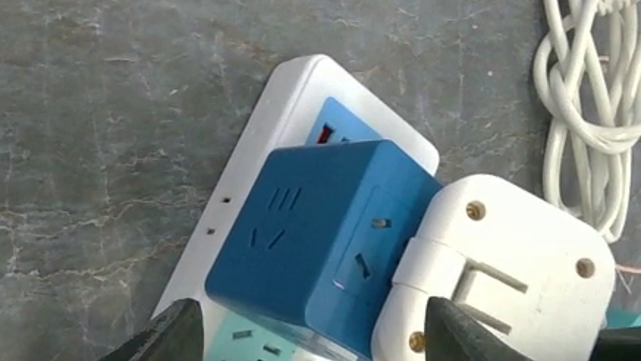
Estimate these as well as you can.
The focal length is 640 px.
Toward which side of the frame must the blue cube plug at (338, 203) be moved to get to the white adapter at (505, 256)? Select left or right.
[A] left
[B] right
[B]

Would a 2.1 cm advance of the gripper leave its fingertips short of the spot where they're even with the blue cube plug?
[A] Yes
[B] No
[A]

